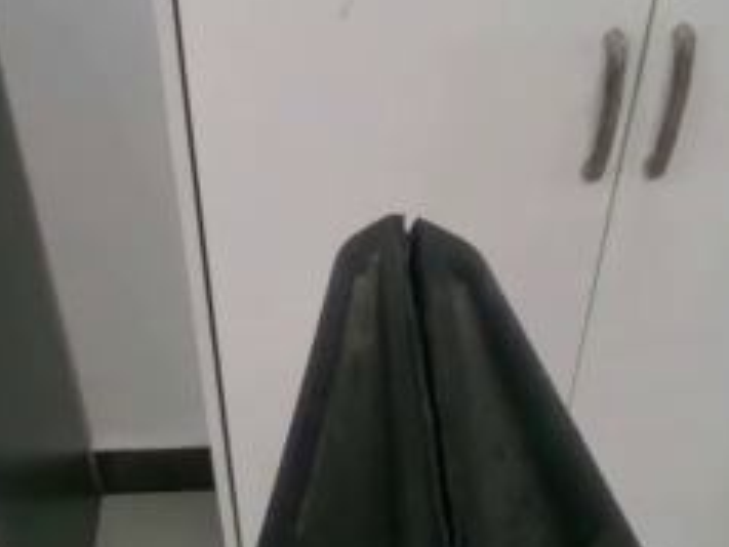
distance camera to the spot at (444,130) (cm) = 55.2
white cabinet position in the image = (404,53)
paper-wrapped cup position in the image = No paper-wrapped cup in this image.
